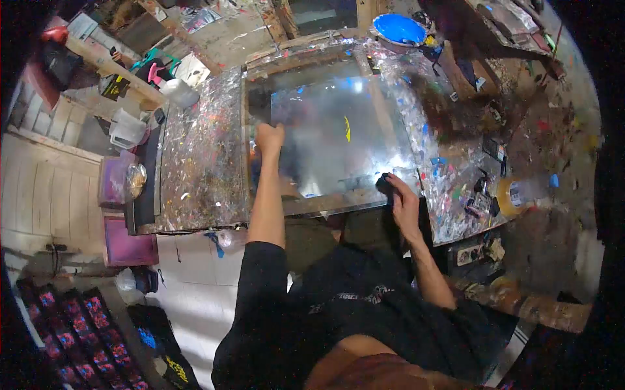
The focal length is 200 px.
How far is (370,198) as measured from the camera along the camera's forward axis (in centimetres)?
49.6

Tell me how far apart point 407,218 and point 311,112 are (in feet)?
1.304

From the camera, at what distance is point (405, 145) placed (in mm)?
486

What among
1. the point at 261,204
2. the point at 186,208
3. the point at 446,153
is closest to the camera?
the point at 261,204

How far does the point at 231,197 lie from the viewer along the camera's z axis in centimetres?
57.1

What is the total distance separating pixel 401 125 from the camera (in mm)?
492

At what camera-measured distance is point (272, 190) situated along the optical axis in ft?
1.389

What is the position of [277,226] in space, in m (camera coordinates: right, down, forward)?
(-0.056, 0.067, 0.399)

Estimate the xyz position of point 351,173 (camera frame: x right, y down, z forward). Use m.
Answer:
(0.121, -0.053, 0.511)

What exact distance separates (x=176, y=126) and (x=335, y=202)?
2.326 feet

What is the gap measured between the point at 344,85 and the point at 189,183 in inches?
24.03

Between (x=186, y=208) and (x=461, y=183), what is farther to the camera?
(x=186, y=208)

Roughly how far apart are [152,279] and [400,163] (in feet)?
6.144

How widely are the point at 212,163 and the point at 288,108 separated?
0.306m

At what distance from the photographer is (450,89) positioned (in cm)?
45.8

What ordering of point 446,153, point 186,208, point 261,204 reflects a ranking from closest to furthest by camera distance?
point 261,204, point 446,153, point 186,208

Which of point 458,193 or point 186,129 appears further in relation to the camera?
point 186,129

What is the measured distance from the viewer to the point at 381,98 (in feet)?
1.683

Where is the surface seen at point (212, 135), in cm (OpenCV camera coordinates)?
(-32.7, -20.6, 62.8)

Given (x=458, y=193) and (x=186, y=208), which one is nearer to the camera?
(x=458, y=193)

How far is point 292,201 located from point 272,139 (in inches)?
7.17

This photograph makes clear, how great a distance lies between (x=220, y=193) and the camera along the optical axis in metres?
0.582

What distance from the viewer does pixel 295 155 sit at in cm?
56.2
